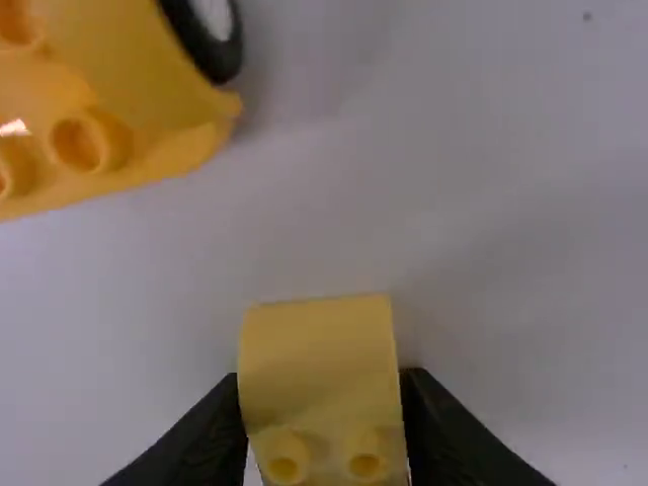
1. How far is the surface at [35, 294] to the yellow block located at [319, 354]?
roughly 2.7 inches
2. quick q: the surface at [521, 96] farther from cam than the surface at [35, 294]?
no
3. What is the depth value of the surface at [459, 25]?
2.5 inches, roughly.
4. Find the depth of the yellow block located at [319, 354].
Roughly 3.0 inches.
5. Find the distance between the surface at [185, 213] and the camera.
Estimated at 3.2 inches.
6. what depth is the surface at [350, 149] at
Close to 2.8 inches.
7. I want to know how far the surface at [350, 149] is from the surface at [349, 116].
Roughly 0.2 inches in a straight line.
